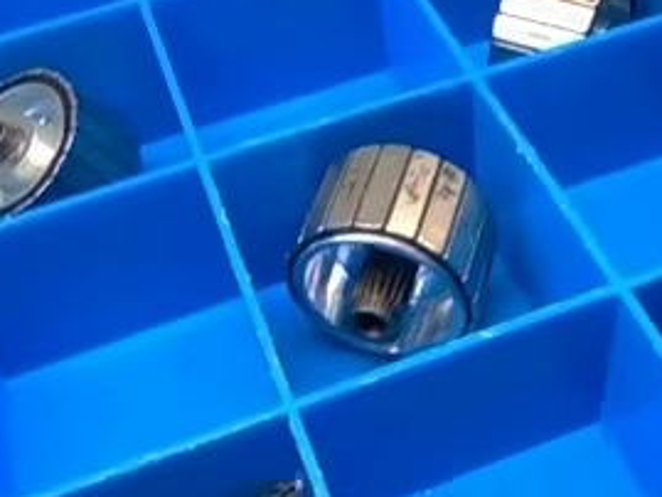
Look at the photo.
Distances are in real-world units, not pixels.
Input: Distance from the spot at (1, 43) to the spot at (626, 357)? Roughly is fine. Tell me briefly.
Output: Roughly 14 cm.
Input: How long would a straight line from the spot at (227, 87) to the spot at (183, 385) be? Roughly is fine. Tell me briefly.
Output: 8 cm or so.
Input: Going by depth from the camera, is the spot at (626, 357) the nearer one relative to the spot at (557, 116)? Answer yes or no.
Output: yes
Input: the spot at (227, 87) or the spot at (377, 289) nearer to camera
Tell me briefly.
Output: Going with the spot at (377, 289).
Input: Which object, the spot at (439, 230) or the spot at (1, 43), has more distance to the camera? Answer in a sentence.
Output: It would be the spot at (1, 43).
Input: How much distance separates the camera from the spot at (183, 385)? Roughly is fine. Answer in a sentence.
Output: The depth is 19 cm.
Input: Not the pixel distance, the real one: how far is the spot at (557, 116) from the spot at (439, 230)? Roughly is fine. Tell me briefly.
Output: Close to 5 cm.
